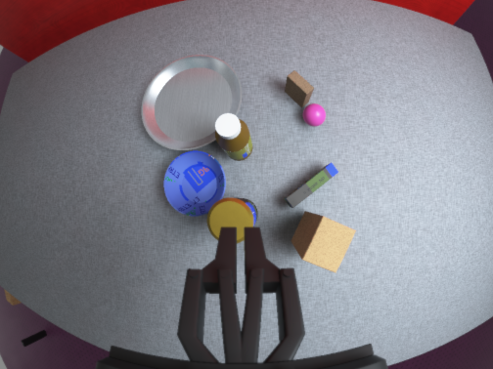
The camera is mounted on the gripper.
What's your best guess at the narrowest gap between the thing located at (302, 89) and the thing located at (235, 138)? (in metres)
around 0.109m
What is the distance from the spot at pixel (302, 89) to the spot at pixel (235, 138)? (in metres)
around 0.145m
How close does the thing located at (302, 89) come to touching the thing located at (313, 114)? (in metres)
around 0.007m
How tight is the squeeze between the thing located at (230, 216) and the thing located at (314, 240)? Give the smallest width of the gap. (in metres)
around 0.068m
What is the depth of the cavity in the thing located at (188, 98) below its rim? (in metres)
around 0.018m
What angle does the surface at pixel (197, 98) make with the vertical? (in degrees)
around 90°
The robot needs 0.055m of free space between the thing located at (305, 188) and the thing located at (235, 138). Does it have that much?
yes
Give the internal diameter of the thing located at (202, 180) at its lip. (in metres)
around 0.101m
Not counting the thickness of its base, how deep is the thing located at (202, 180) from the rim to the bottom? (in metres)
around 0.030m
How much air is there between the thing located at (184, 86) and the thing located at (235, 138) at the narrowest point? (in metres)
around 0.007m
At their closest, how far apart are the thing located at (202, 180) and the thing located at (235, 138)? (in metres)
around 0.018m
